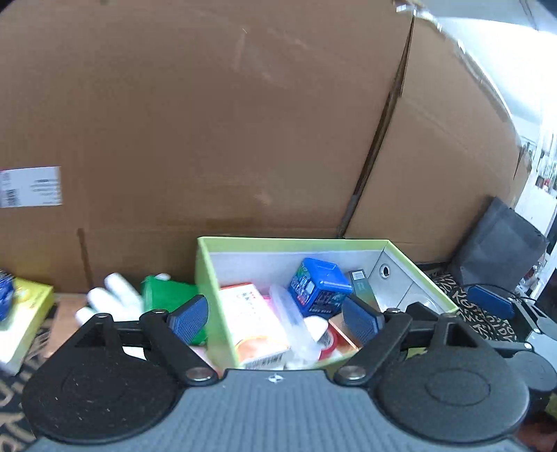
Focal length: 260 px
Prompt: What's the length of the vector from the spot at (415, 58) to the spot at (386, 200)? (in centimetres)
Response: 21.9 centimetres or so.

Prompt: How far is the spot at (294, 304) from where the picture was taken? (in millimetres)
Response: It's roughly 302 millimetres from the lens.

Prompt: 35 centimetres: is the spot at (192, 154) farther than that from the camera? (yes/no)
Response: No.

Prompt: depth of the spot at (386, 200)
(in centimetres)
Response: Its depth is about 36.7 centimetres.

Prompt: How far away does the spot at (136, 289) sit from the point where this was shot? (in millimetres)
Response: Looks like 273 millimetres.

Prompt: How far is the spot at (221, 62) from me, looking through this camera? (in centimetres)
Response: 19.1 centimetres or so.

